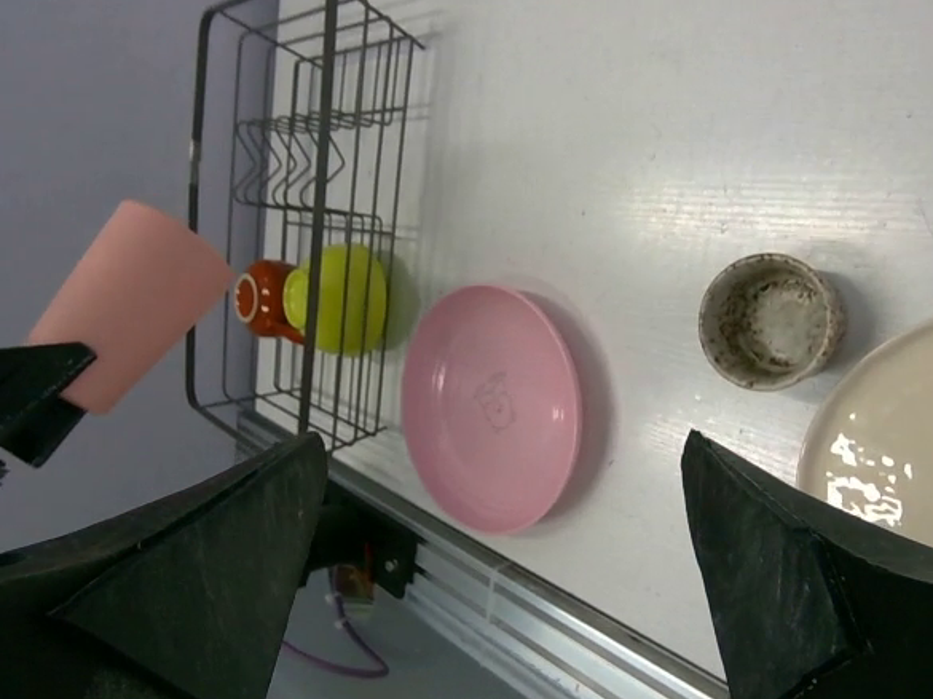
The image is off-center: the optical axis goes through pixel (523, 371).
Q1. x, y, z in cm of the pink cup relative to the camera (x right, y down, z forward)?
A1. [-24.2, -5.9, 40.0]

